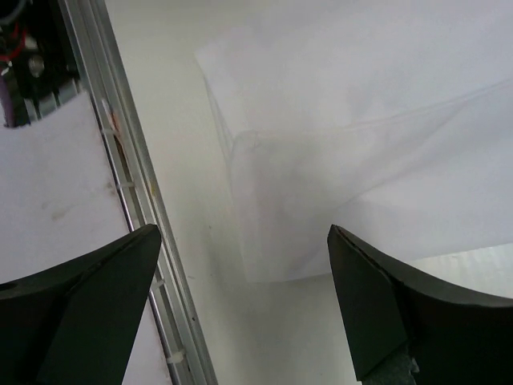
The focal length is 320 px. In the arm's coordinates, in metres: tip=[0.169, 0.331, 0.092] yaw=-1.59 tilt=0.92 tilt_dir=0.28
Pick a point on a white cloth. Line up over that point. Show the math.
White cloth: pixel (364, 114)
Where the gripper would land: (290, 217)
Error right in the picture ≈ 0.050 m
Error up in the picture ≈ 0.071 m
Picture right, in the arm's axes = (cos(yaw), sin(yaw)) = (cos(-1.59), sin(-1.59)) = (-0.019, -1.000)
Picture up, in the arm's axes = (-sin(yaw), cos(yaw)) = (1.000, -0.019)
Move = error right × picture right + error up × picture up = 0.050 × (-0.019, -1.000) + 0.071 × (1.000, -0.019) = (0.070, -0.051) m
Goal = tip + move = (0.169, 0.331) + (0.070, -0.051) = (0.239, 0.280) m
Length of the move = √(0.070² + (-0.051)²) = 0.087 m
Lined up before moving (within 0.02 m)? 0.087 ≥ 0.02, so no
